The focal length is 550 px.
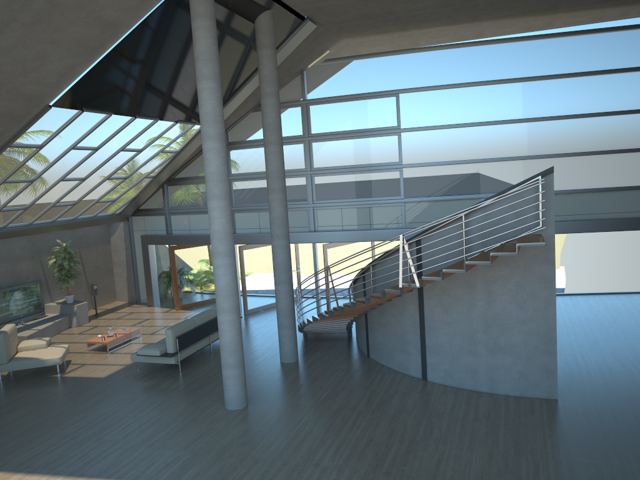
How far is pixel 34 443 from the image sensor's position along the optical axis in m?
8.38

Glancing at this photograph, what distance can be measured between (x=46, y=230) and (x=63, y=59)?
24.5 ft

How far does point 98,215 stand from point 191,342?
6755mm

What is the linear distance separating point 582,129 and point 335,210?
6336 millimetres

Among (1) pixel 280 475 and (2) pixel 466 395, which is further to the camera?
(2) pixel 466 395

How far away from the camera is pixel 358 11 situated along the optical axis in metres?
11.7

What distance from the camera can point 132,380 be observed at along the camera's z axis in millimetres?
10872

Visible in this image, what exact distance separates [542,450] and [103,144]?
33.4ft

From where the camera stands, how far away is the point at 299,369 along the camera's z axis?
427 inches

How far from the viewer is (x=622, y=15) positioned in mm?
13465

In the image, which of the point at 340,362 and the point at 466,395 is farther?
the point at 340,362

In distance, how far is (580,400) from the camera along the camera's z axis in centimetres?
862

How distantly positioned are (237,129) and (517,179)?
7.56 metres

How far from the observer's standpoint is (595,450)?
7090mm

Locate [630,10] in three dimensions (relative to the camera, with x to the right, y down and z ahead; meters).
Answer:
(7.28, -5.39, 13.00)

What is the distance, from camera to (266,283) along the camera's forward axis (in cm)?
1613

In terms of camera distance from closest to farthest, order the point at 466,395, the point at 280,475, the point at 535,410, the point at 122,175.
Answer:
the point at 280,475
the point at 535,410
the point at 466,395
the point at 122,175

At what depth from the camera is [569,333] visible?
12016 millimetres

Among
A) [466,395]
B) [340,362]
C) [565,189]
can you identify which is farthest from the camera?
[565,189]

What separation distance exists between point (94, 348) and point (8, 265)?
12.6ft

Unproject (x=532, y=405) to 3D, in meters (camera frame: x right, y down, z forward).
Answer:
(3.29, 2.55, 8.56)

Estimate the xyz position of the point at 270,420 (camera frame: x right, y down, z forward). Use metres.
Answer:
(-0.76, 2.81, 8.61)

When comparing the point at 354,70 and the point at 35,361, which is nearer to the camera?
the point at 35,361
